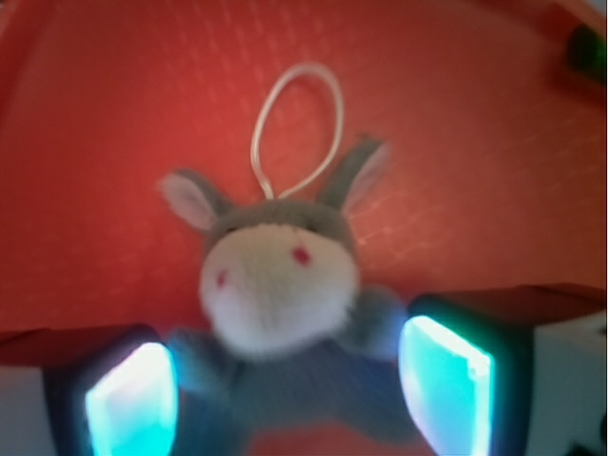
- Find the distance between the spot at pixel (200, 211) and the camera.
a: 0.17 meters
b: 0.09 meters
- b: 0.09 meters
- How much is the distance from the spot at pixel (129, 134) to the spot at pixel (602, 188)?
a: 0.53 meters
b: 0.08 meters
c: 0.28 meters
d: 0.14 meters
- d: 0.14 meters
- What's the distance to the spot at pixel (23, 113) from the camera position?
a: 0.03 meters
b: 0.10 meters
c: 0.05 meters
- b: 0.10 meters
- Tell me how far into the scene the spot at pixel (473, 39) sits, measured from the camera.
a: 0.04 meters
b: 0.09 meters
c: 0.02 meters
- b: 0.09 meters
- Compute the depth of the spot at pixel (602, 188) in camera coordinates.
a: 0.02 meters
b: 0.04 meters
c: 0.08 meters
- c: 0.08 meters
- The spot at pixel (200, 211) from the spot at pixel (103, 124), distance?
a: 0.04 meters
b: 0.06 meters
- a: 0.04 meters
- How much distance separates the camera from the spot at pixel (241, 137)?
a: 0.09 meters
b: 0.24 meters
c: 0.15 meters
- a: 0.09 meters
- Range to the spot at pixel (103, 124)?
a: 0.15 meters
b: 0.10 meters
c: 0.04 meters
d: 0.06 meters
- b: 0.10 meters
